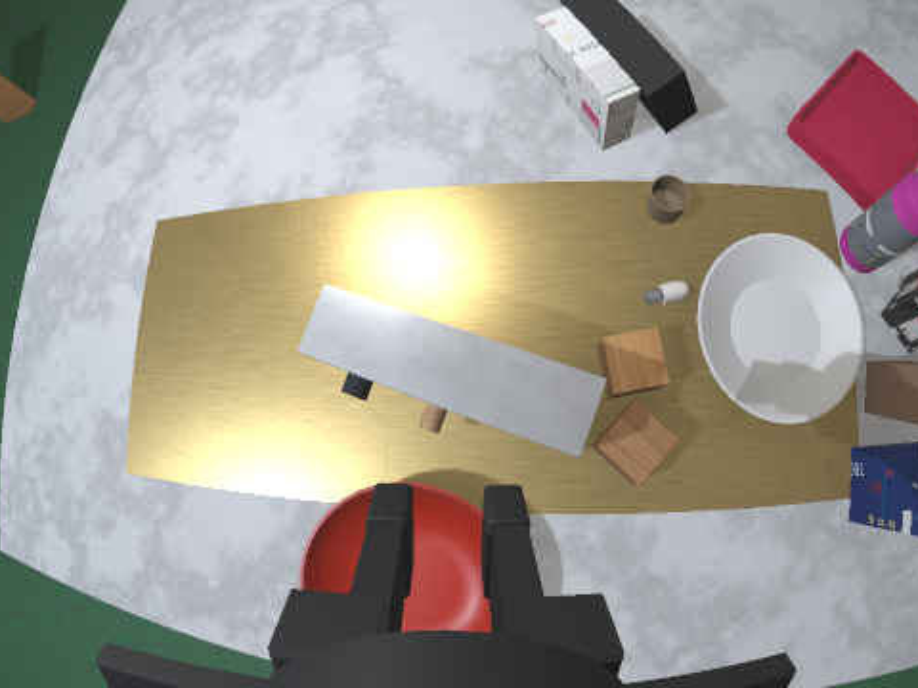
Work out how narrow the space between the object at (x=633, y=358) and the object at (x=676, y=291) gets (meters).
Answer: 0.026 metres
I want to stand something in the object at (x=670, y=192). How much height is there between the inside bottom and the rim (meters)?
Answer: 0.022 metres
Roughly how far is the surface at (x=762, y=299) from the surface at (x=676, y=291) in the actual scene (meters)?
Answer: 0.081 metres
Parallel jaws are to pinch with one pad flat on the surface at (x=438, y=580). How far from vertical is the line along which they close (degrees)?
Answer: 0°
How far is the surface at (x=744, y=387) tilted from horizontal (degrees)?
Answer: 31°
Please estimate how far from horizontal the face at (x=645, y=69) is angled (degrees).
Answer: 25°
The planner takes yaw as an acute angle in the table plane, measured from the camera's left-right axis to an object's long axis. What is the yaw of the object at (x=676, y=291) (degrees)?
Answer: 12°
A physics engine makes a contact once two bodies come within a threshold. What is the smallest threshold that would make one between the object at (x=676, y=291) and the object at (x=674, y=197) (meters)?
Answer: 0.053 metres
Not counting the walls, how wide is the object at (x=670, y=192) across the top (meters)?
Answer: 0.031 metres
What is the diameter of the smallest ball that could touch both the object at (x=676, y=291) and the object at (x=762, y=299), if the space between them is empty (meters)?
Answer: 0.013 metres
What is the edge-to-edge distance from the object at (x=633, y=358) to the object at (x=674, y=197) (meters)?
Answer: 0.099 metres
